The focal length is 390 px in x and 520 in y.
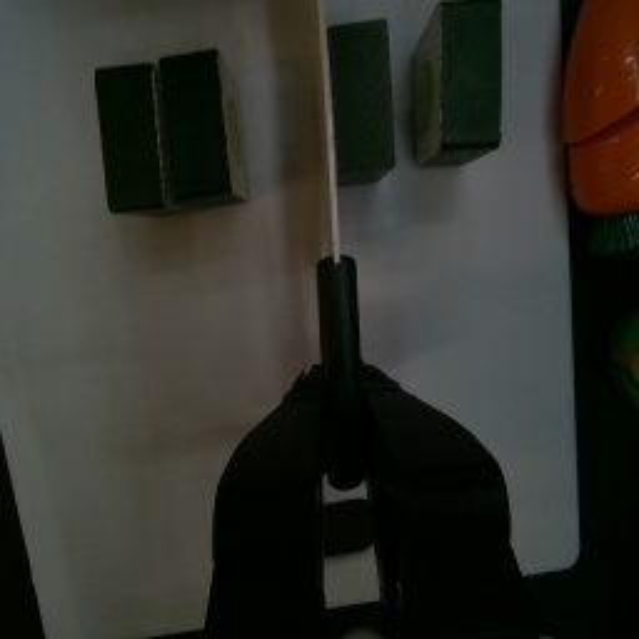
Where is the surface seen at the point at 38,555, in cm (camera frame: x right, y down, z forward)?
(-13.7, 8.6, 18.8)

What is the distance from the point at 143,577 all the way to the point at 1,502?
0.073m

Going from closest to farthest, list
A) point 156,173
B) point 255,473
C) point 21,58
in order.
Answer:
point 255,473
point 156,173
point 21,58

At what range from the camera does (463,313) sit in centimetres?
18.2

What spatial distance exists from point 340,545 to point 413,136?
14.7 centimetres

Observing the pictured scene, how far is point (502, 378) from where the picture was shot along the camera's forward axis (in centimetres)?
18.5

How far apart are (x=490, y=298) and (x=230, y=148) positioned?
0.125 m

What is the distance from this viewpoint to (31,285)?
0.587 feet

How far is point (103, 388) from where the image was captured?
18.3 cm

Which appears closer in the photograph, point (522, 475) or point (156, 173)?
point (156, 173)

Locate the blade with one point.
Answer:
(330,151)

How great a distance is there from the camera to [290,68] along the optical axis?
0.173 meters

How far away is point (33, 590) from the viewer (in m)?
0.190

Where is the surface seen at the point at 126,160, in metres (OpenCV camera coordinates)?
(-0.067, -0.040, 0.133)

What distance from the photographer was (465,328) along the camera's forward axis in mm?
183

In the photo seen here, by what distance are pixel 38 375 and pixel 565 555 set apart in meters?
0.262

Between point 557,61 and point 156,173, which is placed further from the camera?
point 557,61

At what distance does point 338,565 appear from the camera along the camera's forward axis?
189mm
